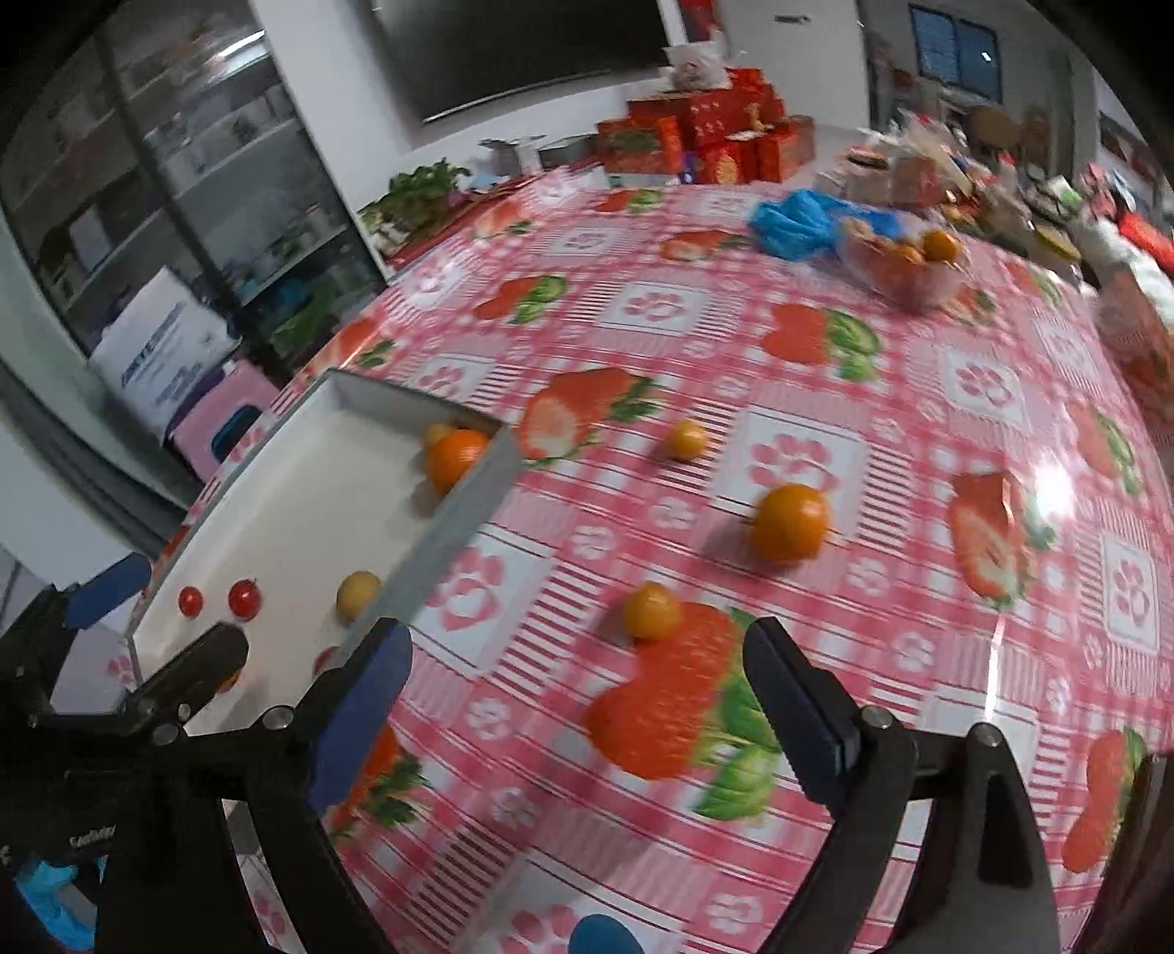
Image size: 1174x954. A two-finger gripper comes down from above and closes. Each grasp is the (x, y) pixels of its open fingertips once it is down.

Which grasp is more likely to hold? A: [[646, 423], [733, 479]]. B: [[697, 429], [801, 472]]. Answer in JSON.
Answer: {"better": "A", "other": "finger_hits_object"}

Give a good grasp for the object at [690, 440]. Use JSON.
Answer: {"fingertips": [[648, 451], [728, 446]]}

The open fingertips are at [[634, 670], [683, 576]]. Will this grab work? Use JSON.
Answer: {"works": true}

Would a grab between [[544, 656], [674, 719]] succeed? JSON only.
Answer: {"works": false, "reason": "misses"}

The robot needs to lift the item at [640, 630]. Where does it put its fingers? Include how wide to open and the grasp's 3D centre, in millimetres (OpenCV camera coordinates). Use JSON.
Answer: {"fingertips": [[599, 633], [702, 605]], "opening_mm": 44, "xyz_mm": [31, 48, 179]}

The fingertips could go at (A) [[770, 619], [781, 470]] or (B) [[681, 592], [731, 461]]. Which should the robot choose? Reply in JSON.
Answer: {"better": "A", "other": "misses"}

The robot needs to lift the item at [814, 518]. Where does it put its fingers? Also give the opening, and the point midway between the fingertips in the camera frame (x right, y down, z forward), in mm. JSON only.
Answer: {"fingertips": [[726, 522], [842, 558]], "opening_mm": 55, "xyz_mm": [91, 16, 181]}

